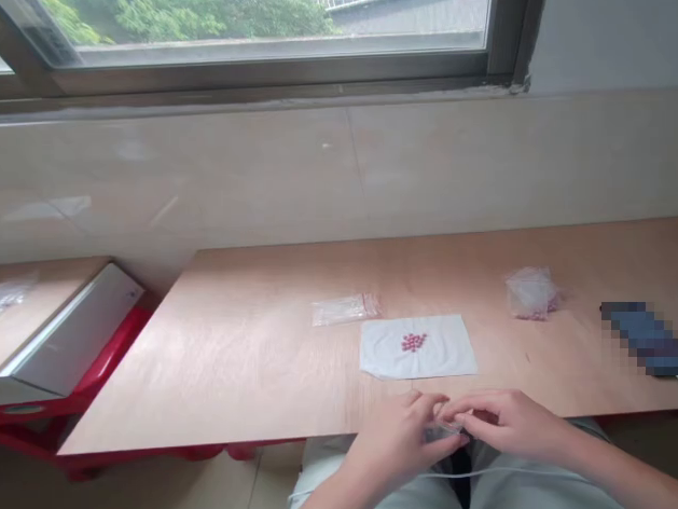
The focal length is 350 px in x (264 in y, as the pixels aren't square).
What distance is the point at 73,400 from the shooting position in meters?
0.781

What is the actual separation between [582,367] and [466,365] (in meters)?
0.169

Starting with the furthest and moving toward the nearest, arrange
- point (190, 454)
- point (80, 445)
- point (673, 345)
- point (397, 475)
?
point (190, 454) → point (80, 445) → point (673, 345) → point (397, 475)

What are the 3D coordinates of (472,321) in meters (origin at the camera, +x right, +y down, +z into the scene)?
(0.225, 0.151, 0.555)

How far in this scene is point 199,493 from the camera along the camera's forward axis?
3.381ft

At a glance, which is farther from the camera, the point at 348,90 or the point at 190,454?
the point at 190,454

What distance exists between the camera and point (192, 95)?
0.639 m

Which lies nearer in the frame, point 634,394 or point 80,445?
point 634,394

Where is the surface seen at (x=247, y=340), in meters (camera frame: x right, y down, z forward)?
(-0.145, 0.192, 0.625)

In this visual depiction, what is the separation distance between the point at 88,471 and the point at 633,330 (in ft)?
4.775

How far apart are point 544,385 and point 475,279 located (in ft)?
0.888

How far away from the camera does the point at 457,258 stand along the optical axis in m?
0.709

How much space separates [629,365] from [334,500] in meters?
0.448

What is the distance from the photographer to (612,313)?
1.669 feet

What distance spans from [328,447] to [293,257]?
1.565ft

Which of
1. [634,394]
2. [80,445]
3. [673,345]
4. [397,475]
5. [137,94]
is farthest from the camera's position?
[137,94]

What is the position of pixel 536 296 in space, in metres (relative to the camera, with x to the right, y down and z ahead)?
(0.343, 0.099, 0.552)

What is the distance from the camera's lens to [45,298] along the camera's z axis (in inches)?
33.31

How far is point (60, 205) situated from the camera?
93.1cm

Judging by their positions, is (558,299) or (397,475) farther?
(558,299)

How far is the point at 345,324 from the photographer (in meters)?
0.611

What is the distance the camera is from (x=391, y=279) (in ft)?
2.250

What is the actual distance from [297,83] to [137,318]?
0.782 m
